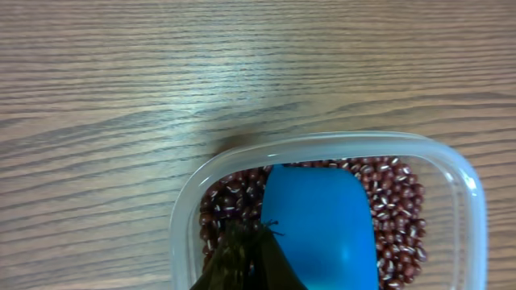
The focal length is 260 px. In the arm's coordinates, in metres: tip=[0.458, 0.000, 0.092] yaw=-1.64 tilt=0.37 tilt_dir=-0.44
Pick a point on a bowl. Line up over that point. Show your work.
Bowl: at (459, 237)
Spot straight below the gripper: (242, 197)
Gap right in the image ≈ 0.117 m
Gap up in the image ≈ -0.020 m
Image right, in the arm's axes = (cos(yaw), sin(yaw)) = (cos(-1.64), sin(-1.64)) = (-0.069, -0.998)
Image up, in the arm's axes = (-sin(yaw), cos(yaw)) = (0.998, -0.069)
Move = gap right · image right + gap up · image up = 0.117 · (-0.069, -0.998) + (-0.020) · (0.998, -0.069) = (-0.028, -0.115) m
Target = tip + move = (0.458, 0.000) + (-0.028, -0.115) = (0.430, -0.115) m
Length of the move = √((-0.028)² + (-0.115)²) = 0.118 m
Lined up to begin with (within 0.02 m)? 0.118 ≥ 0.02, so no
